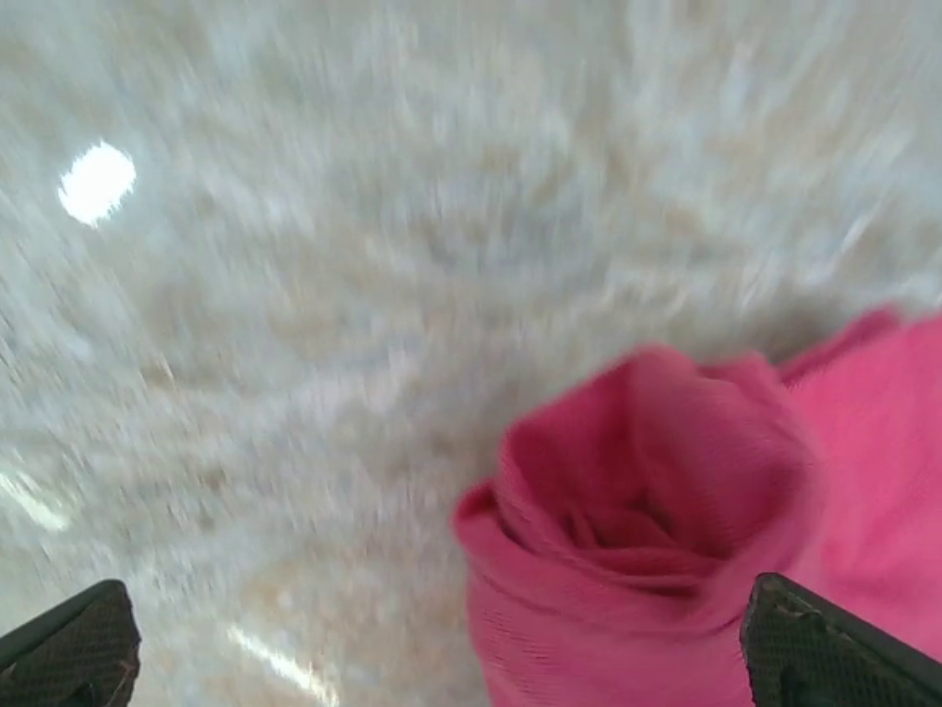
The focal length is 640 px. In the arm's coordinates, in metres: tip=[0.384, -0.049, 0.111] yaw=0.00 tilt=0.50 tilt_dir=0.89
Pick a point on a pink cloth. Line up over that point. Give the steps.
Pink cloth: at (675, 479)
Where the gripper would land: (326, 473)
Offset right in the picture ~ 0.105 m
Offset up in the picture ~ -0.004 m
Picture right, in the arm's axes = (cos(yaw), sin(yaw)) = (cos(0.00), sin(0.00)) = (1.000, 0.000)
Picture up, in the arm's axes = (-sin(yaw), cos(yaw)) = (0.000, 1.000)
Move = offset right * picture right + offset up * picture up = 0.105 * (1.000, 0.000) + (-0.004) * (0.000, 1.000) = (0.105, -0.004) m
Target = tip + move = (0.384, -0.049) + (0.105, -0.004) = (0.489, -0.053) m
Distance to move = sqrt(0.105**2 + (-0.004)**2) = 0.105 m
Lined up to begin with (within 0.02 m)? 0.105 >= 0.02, so no
